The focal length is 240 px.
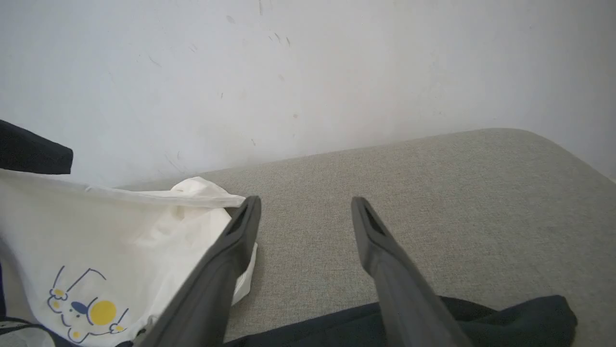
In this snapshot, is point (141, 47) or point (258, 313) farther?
point (141, 47)

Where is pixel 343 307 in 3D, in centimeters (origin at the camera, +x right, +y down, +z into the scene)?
(3.3, 12.1, 21.2)

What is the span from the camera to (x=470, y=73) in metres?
0.456

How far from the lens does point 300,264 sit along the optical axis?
25.5 cm

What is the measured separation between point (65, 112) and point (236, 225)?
2.675ft

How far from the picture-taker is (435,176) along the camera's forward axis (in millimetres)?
329

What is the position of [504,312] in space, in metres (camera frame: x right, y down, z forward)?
(0.150, 0.106, 0.172)

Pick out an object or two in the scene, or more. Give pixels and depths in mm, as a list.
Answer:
- sleeve (505, 317): 166 mm
- white wall (308, 72): 489 mm

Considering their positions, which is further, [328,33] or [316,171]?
[328,33]

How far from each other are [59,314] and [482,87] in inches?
28.16

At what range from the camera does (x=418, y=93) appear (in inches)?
19.33

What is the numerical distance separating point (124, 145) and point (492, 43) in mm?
893

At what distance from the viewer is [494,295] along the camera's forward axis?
19.3cm

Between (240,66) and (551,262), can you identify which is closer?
(551,262)

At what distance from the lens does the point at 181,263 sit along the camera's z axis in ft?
0.888

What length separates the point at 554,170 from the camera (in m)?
0.301

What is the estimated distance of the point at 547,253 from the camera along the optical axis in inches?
8.33

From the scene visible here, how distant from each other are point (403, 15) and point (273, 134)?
358 millimetres
